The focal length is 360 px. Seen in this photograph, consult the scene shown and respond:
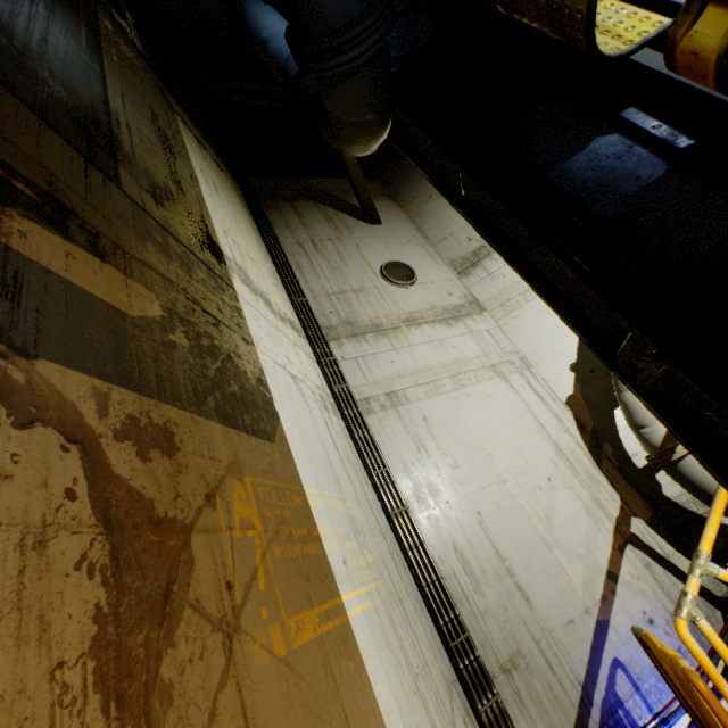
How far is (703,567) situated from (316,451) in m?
3.33

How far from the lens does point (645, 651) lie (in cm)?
397

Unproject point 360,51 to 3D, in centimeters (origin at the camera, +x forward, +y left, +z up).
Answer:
(201, 2, 172)

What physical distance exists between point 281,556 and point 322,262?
6.39m

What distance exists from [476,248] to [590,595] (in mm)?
6891

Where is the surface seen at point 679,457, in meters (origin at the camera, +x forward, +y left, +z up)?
(4.79, -4.15, -1.23)

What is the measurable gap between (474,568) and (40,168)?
17.8ft

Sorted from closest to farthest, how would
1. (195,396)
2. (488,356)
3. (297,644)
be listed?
(297,644), (195,396), (488,356)

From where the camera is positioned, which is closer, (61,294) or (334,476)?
(61,294)

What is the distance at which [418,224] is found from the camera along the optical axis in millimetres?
9438

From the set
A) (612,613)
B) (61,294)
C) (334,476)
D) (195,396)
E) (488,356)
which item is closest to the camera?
(61,294)

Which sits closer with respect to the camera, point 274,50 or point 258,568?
point 258,568

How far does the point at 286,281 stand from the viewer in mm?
6852

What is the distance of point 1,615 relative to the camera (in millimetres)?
932

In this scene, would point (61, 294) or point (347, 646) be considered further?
point (347, 646)

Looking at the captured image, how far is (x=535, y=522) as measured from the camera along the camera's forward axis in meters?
5.05

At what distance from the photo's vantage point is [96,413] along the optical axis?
1526mm

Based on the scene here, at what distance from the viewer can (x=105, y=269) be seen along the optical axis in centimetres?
213

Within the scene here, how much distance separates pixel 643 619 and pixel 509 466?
2.30m

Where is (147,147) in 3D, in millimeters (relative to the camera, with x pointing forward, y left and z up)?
(4066, 2421, 2421)

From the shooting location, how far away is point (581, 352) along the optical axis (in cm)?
686

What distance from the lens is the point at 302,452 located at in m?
3.30

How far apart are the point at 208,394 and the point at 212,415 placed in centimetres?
18
